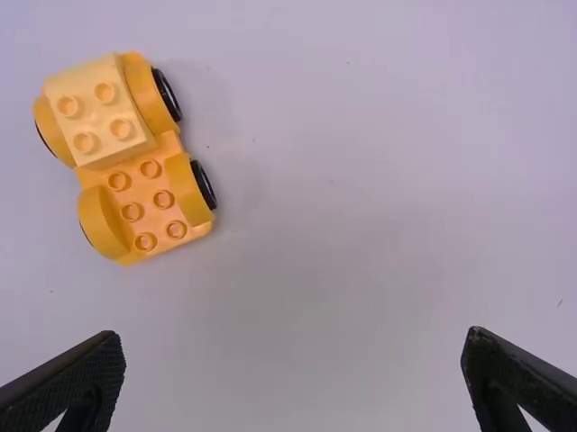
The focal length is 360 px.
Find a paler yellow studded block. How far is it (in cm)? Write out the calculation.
Location: (106, 114)
Endpoints: (86, 63), (162, 251)
Span in pixels = √((162 - 86)² + (251 - 63)²) = 203 px
Actual span ≈ 8.8 cm
Depth = focal length · actual span / span in pixels = 360 · 8.8 / 203 = 15.6 cm
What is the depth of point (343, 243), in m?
0.199
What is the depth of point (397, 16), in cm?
19.6
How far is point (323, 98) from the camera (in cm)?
19.4
